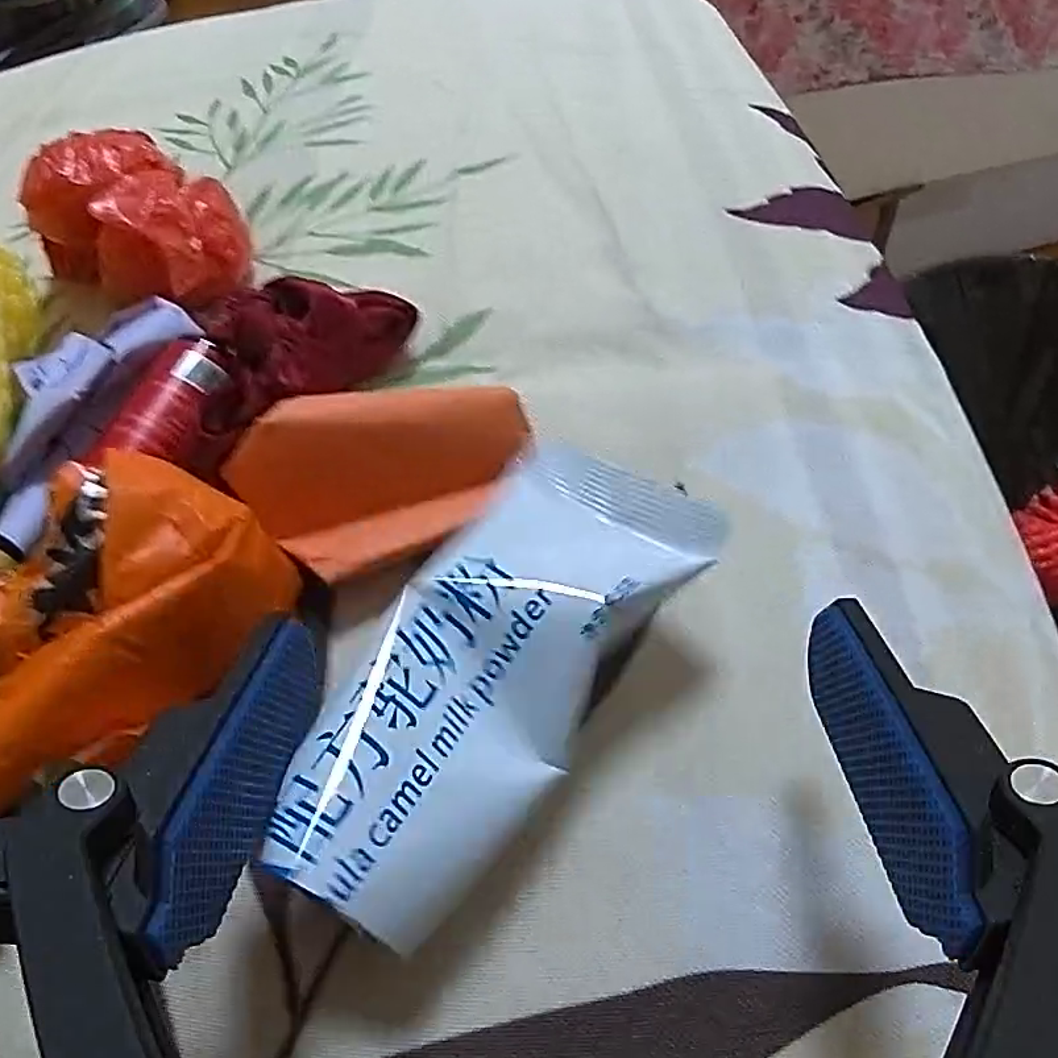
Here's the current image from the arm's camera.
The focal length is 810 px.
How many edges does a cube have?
A cube has twelve edges.
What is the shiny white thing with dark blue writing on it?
It is a packet of camel milk powder.
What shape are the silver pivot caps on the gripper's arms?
They are round, like flat discs.
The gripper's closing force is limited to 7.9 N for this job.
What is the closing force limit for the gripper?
7.9 N
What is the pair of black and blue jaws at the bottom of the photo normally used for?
Gripping and picking up objects
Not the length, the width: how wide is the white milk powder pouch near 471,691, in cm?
about 3.2 centimetres
